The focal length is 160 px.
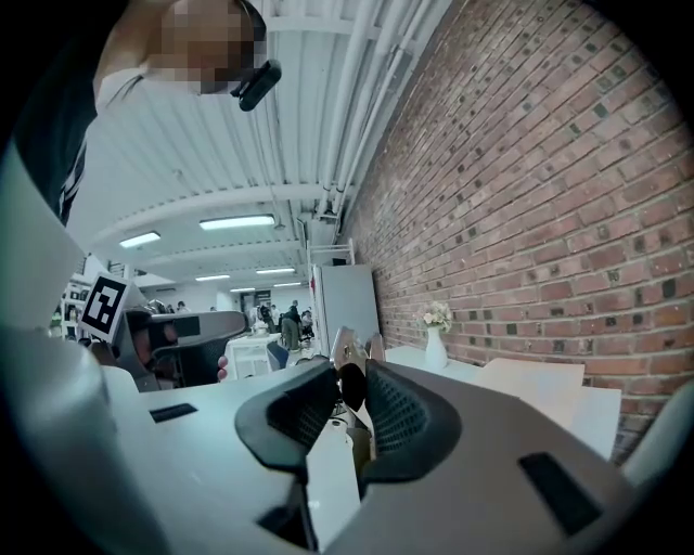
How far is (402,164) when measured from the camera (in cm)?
105.2

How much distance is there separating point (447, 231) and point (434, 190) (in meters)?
0.263

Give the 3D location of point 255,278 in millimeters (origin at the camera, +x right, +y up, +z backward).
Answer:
(-2619, 27, -4140)

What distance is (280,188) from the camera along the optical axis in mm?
2138

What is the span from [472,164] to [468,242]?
0.361m

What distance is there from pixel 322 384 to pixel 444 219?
94.0 centimetres

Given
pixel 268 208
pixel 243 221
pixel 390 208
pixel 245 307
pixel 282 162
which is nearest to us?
pixel 390 208

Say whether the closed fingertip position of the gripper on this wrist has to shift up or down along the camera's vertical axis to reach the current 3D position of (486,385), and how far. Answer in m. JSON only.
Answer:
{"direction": "down", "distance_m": 0.261}

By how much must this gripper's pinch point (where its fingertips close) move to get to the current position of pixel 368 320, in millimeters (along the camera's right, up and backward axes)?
(179, -351, -1459)

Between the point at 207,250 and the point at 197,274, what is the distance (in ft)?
3.579

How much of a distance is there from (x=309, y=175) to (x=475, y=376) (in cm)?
267.3

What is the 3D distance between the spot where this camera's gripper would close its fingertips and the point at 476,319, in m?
0.788

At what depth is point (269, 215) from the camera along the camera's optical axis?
231.1 centimetres

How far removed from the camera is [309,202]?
8.902 feet

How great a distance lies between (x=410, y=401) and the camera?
6.2 centimetres

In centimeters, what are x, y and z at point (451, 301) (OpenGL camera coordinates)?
(52.8, -12.0, -77.5)

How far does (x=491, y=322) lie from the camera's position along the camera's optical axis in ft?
1.802

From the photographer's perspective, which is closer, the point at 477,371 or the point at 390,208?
the point at 477,371

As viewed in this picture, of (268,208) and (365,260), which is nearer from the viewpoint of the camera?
(365,260)

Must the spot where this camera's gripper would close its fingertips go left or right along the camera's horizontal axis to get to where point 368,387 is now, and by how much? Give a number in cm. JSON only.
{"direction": "right", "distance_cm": 1.9}

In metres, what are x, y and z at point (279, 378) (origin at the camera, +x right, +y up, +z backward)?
(-0.038, -0.053, -0.075)

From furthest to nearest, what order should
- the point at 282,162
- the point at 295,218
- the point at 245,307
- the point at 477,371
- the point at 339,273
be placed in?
the point at 245,307, the point at 295,218, the point at 282,162, the point at 339,273, the point at 477,371

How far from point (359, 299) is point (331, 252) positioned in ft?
3.370

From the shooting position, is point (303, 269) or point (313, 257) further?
point (303, 269)

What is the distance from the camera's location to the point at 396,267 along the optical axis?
131.7cm

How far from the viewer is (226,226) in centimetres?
219.1

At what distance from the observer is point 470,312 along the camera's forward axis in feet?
2.175
